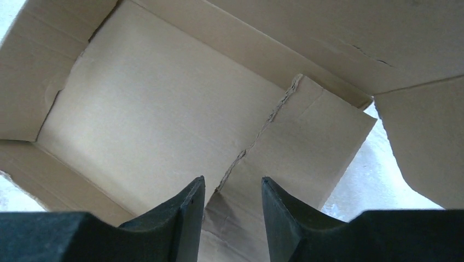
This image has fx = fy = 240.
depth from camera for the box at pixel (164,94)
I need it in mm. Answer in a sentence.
Measured from the camera, the box at pixel (164,94) is 233 mm away.

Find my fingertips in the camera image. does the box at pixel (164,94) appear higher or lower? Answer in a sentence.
In the camera image, the box at pixel (164,94) appears higher than the fingertips.

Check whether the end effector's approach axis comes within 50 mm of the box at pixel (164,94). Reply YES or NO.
NO

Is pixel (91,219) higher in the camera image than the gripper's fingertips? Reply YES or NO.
NO.

